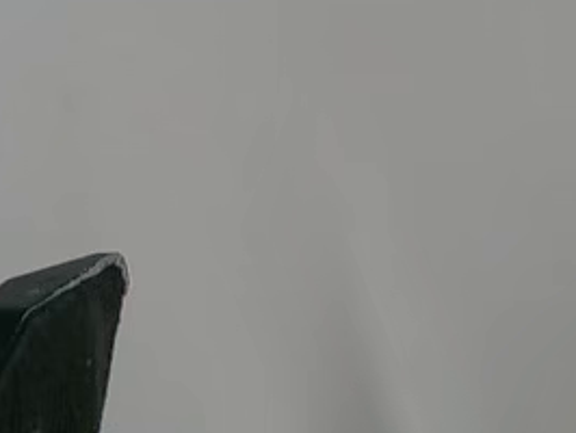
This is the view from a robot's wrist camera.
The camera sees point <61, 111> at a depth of 26.9 centimetres.
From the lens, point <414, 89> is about 23.4 centimetres away.
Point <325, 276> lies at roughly 21.6 centimetres from the camera.
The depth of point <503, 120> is 22.2 centimetres.
